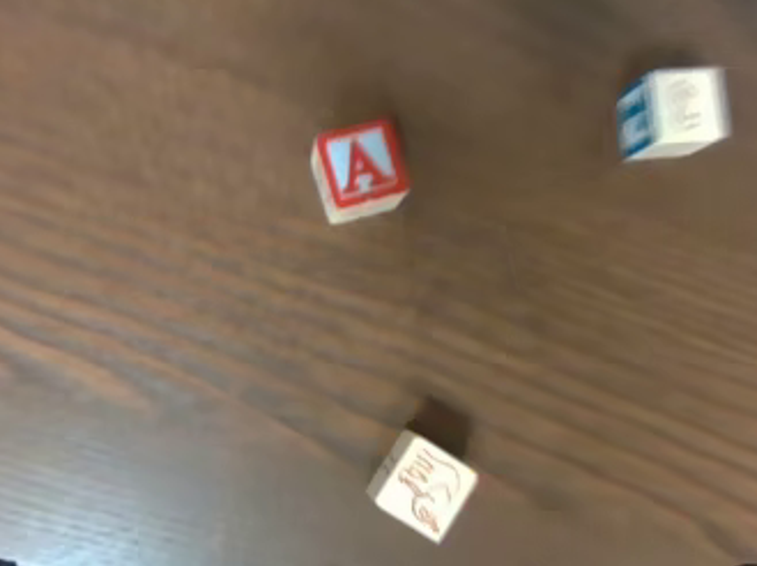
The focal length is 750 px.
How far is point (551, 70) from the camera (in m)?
0.33
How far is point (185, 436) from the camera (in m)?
0.30
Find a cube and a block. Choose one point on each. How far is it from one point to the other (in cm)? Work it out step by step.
Cube: at (362, 176), depth: about 28.4 cm
Block: at (673, 104), depth: about 30.3 cm
Difference in the image plane: about 13.1 cm
Depth difference = 30.3 - 28.4 = 1.9 cm
Total distance = sqrt(difference in the image plane^2 + depth difference^2) = sqrt(13.1^2 + 1.9^2) = 13.2 cm
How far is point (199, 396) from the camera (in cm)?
30.5
